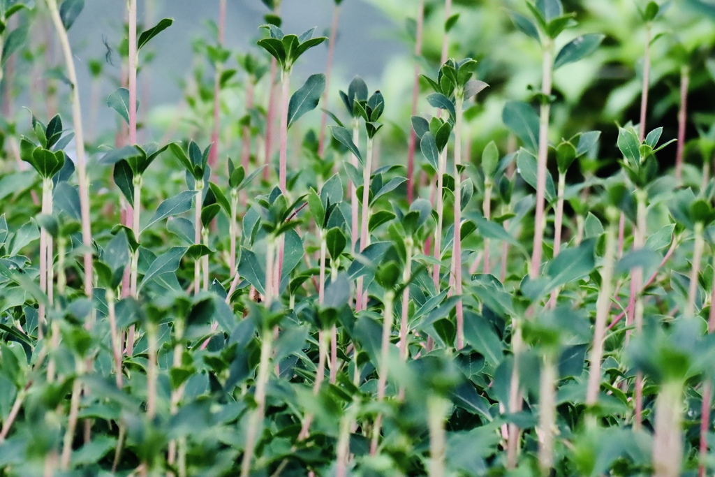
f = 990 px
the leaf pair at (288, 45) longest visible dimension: 1.8 inches
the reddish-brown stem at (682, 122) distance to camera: 43.4 inches
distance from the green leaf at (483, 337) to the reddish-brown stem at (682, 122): 23.5 inches
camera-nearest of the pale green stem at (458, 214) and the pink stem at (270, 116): The pale green stem
